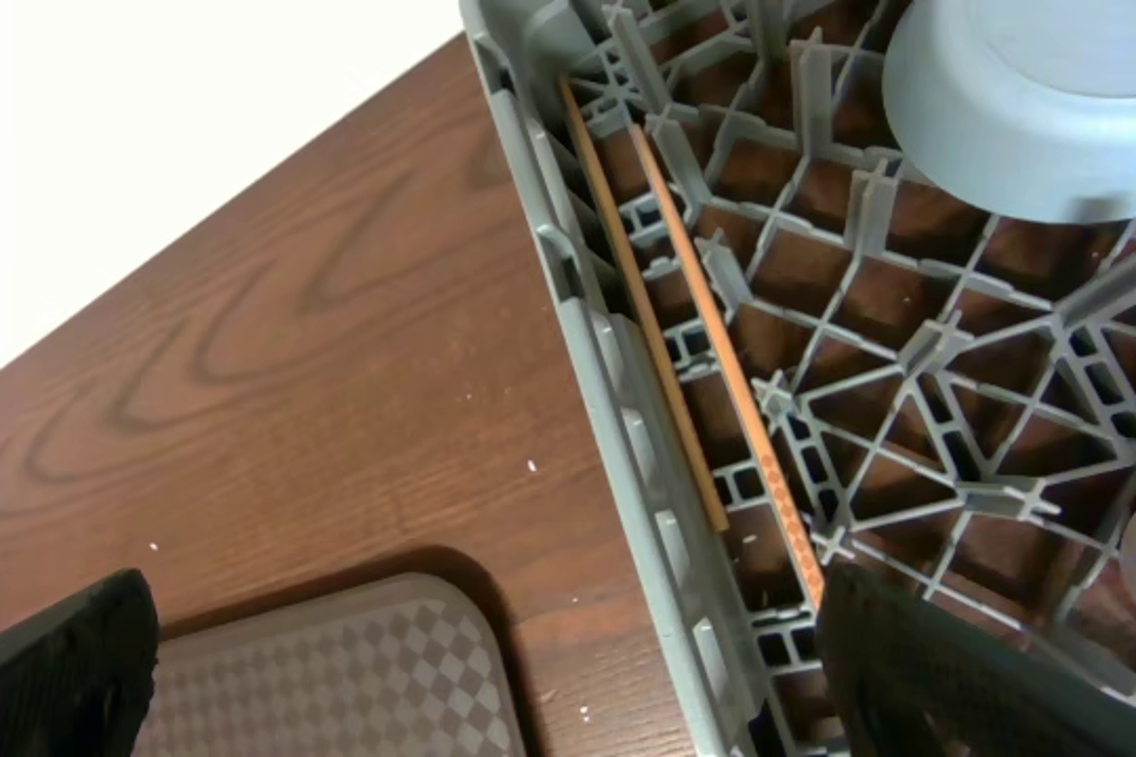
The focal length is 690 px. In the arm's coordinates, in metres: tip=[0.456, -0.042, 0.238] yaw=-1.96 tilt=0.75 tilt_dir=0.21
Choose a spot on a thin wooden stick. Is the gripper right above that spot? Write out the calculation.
Thin wooden stick: at (703, 482)
Going straight down, the gripper lands at: (707, 542)
Error right in the picture: about -0.004 m
Error up in the picture: about 0.024 m
Picture right, in the arm's axes = (cos(yaw), sin(yaw)) = (cos(-1.96), sin(-1.96)) = (-0.379, -0.925)
Picture up, in the arm's axes = (-sin(yaw), cos(yaw)) = (0.925, -0.379)
Move = error right * picture right + error up * picture up = -0.004 * (-0.379, -0.925) + 0.024 * (0.925, -0.379) = (0.024, -0.005) m
Target = tip + move = (0.456, -0.042) + (0.024, -0.005) = (0.480, -0.047) m
Length of the move = sqrt(0.024^2 + (-0.005)^2) = 0.025 m
Lined up (within 0.02 m)? 0.025 >= 0.02, so no
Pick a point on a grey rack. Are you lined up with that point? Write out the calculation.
Grey rack: at (737, 631)
Going straight down, the gripper lands at: (707, 542)
Error right in the picture: about 0.008 m
Error up in the picture: about -0.035 m
Picture right, in the arm's axes = (cos(yaw), sin(yaw)) = (cos(-1.96), sin(-1.96)) = (-0.379, -0.925)
Picture up, in the arm's axes = (-sin(yaw), cos(yaw)) = (0.925, -0.379)
Move = error right * picture right + error up * picture up = 0.008 * (-0.379, -0.925) + (-0.035) * (0.925, -0.379) = (-0.035, 0.006) m
Target = tip + move = (0.456, -0.042) + (-0.035, 0.006) = (0.421, -0.036) m
Length of the move = sqrt((-0.035)^2 + 0.006^2) = 0.036 m
Lined up (within 0.02 m)? 0.036 >= 0.02, so no
